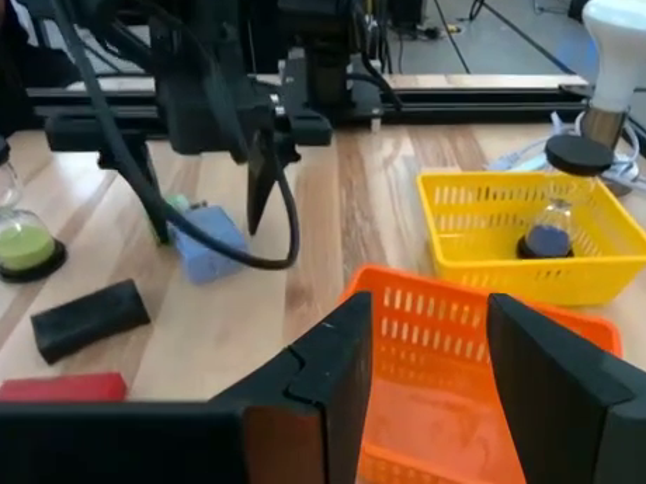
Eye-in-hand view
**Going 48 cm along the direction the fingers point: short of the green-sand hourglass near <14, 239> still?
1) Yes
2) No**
2) No

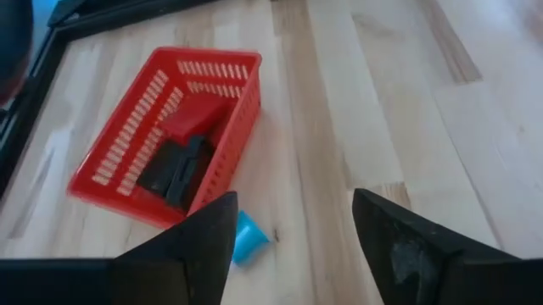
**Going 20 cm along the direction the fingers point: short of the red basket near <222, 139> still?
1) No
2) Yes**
1) No

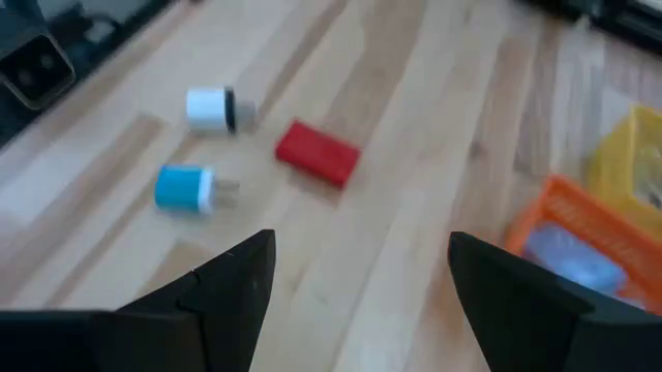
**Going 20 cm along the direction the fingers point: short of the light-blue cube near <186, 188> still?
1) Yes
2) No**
2) No

